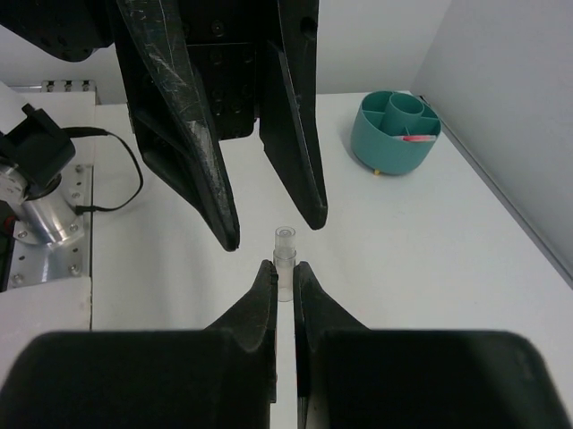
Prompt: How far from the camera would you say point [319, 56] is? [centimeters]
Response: 81 cm

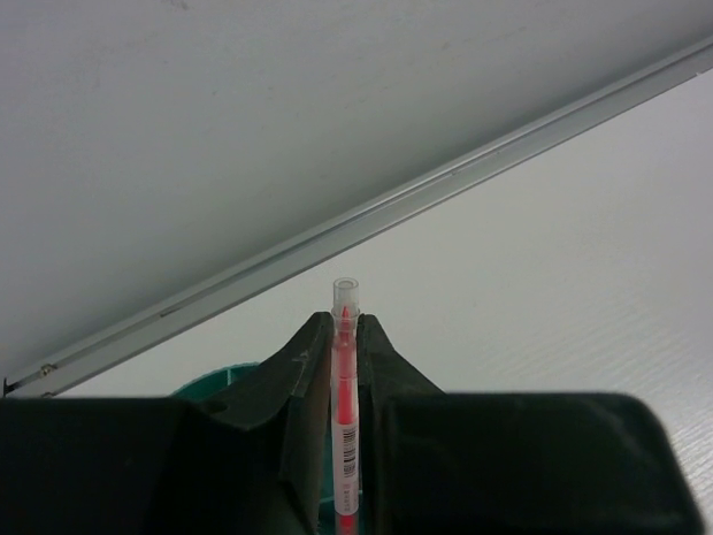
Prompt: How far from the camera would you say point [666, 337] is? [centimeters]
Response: 29 cm

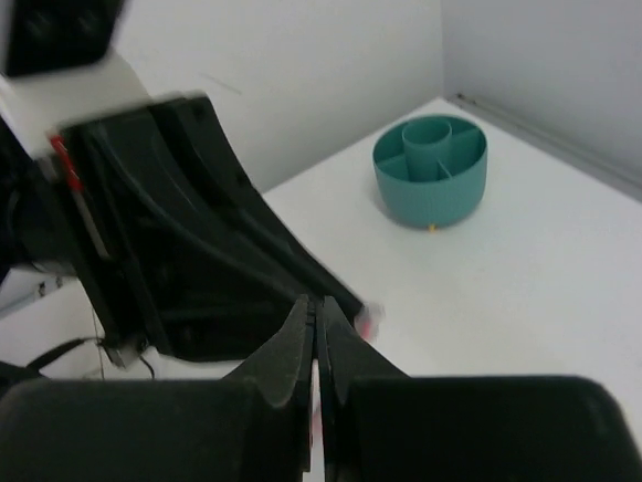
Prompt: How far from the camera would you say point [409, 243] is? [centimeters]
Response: 59 cm

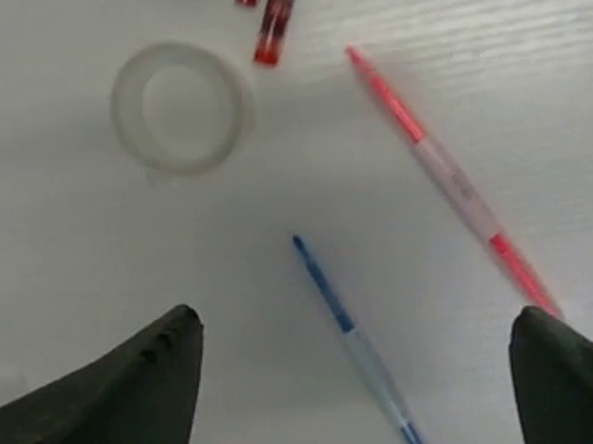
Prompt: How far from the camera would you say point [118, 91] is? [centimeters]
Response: 27 cm

